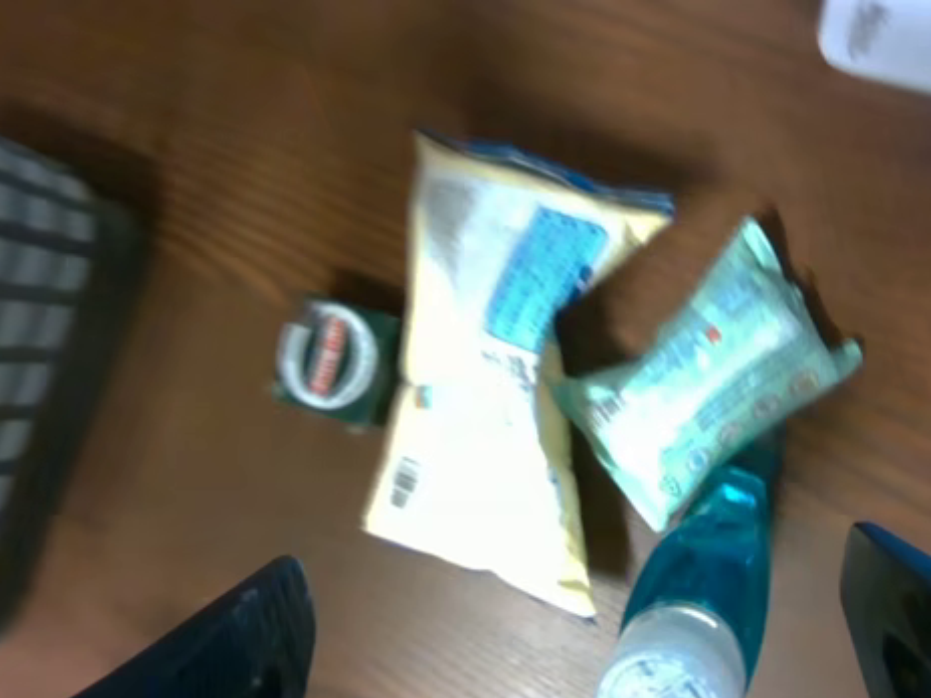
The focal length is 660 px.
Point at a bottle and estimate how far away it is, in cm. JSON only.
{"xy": [678, 672], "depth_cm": 14.3}
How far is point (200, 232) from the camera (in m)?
0.413
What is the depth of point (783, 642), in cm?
29.3
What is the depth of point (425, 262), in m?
0.313
